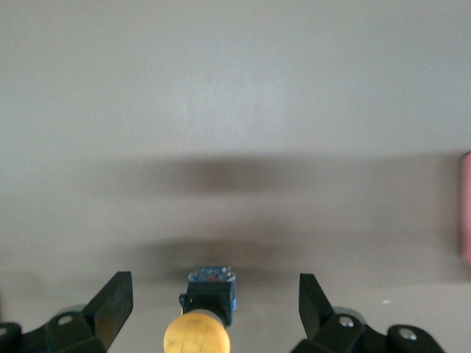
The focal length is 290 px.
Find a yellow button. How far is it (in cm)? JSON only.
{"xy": [193, 332], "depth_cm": 15.5}
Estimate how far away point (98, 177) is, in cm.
22.4
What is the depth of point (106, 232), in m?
0.230
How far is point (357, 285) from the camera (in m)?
0.238
